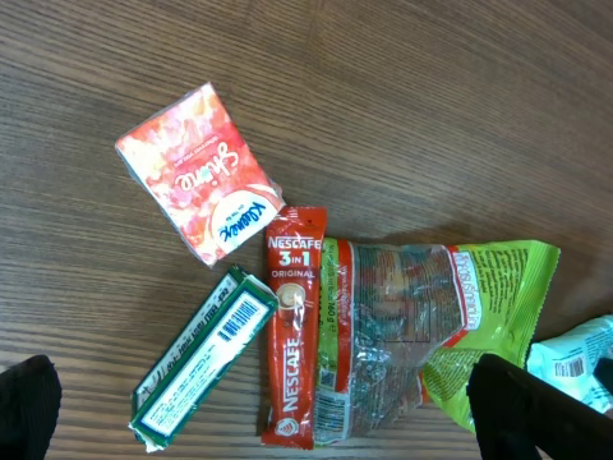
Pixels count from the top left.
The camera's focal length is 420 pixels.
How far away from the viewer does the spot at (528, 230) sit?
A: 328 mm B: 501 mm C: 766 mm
A
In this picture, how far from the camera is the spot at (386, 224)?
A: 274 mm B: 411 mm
A
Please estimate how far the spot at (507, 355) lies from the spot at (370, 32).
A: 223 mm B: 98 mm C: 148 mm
A
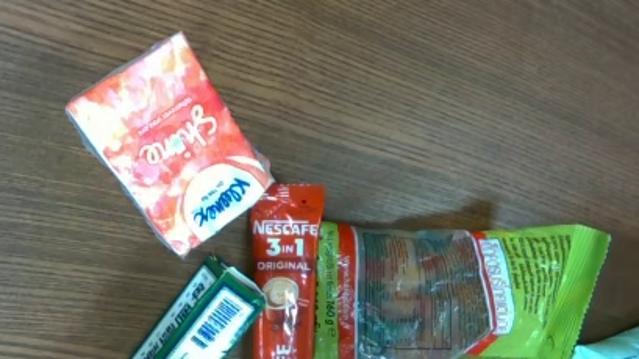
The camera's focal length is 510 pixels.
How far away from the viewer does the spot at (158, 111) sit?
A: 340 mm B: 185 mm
B
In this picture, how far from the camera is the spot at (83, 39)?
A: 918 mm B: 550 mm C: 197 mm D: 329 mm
C
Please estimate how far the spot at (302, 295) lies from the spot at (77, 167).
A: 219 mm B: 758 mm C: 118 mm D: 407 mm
C
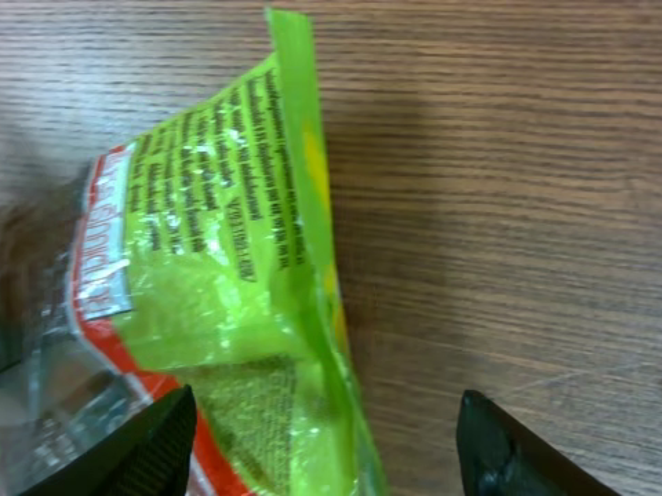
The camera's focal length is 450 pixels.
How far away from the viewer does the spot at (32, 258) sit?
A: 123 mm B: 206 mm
A
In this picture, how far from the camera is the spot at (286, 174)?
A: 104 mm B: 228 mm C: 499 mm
A
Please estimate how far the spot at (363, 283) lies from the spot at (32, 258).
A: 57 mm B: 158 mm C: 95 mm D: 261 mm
C
